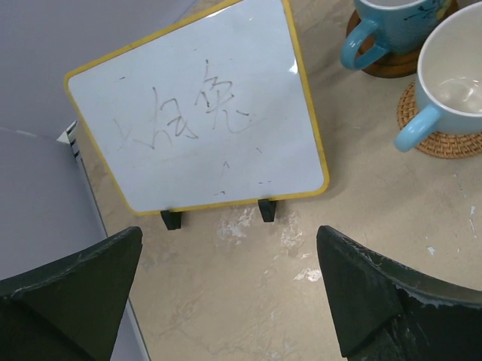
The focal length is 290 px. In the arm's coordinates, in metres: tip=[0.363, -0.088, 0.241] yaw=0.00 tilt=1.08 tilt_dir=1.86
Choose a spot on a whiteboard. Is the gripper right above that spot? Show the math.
Whiteboard: at (196, 113)
Spot straight below the gripper: (325, 232)
Offset right in the image: about -0.115 m
Offset up in the image: about 0.133 m
Image right, in the arm's axes = (cos(yaw), sin(yaw)) = (cos(0.00), sin(0.00)) = (1.000, 0.000)
Image up, in the arm's axes = (-sin(yaw), cos(yaw)) = (0.000, 1.000)
Move = offset right * image right + offset up * image up = -0.115 * (1.000, 0.000) + 0.133 * (0.000, 1.000) = (-0.115, 0.133) m
Target = tip + move = (0.363, -0.088) + (-0.115, 0.133) = (0.248, 0.045) m
Distance to move = sqrt((-0.115)^2 + 0.133^2) = 0.176 m
Lined up (within 0.02 m)? 0.176 >= 0.02, so no
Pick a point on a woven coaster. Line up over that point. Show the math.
Woven coaster: at (444, 146)
Spot straight below the gripper: (325, 232)
Offset right in the image: about 0.126 m
Offset up in the image: about 0.086 m
Image right, in the arm's axes = (cos(yaw), sin(yaw)) = (cos(0.00), sin(0.00)) = (1.000, 0.000)
Image up, in the arm's axes = (-sin(yaw), cos(yaw)) = (0.000, 1.000)
Move = offset right * image right + offset up * image up = 0.126 * (1.000, 0.000) + 0.086 * (0.000, 1.000) = (0.126, 0.086) m
Target = tip + move = (0.363, -0.088) + (0.126, 0.086) = (0.489, -0.002) m
Distance to move = sqrt(0.126^2 + 0.086^2) = 0.153 m
Already lined up (within 0.02 m)? 0.153 >= 0.02, so no
